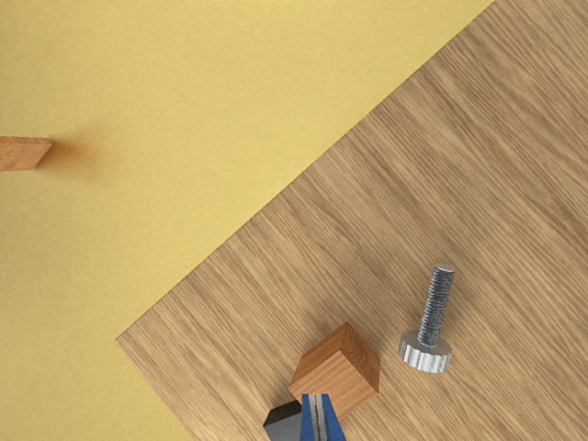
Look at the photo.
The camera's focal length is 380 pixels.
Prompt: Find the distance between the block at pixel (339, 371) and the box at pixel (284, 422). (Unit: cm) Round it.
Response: 11 cm.

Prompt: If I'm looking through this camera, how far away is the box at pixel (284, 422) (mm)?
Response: 419 mm.

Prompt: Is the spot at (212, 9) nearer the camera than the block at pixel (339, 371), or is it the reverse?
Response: The block at pixel (339, 371).

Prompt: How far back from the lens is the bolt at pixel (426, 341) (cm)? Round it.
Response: 36 cm.

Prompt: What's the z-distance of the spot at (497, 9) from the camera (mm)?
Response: 331 mm.

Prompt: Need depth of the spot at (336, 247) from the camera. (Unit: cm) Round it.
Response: 40 cm.

